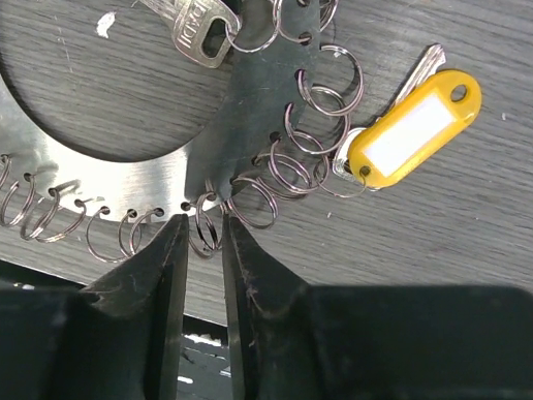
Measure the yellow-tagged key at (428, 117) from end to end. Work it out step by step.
Real span ~ 4.9 cm
Endpoints: (355, 177), (475, 80)
Span in the image = sqrt((475 - 355)**2 + (177 - 80)**2) = 154 px
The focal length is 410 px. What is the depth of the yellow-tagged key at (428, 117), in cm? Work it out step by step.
Depth = focal length * real span / span in the image = 410 * 4.9 / 154 = 13.0 cm
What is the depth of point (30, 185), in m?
0.17
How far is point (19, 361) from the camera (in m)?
0.03
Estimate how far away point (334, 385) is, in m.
0.04
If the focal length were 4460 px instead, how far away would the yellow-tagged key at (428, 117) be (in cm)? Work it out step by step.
Depth = focal length * real span / span in the image = 4460 * 4.9 / 154 = 141.9 cm
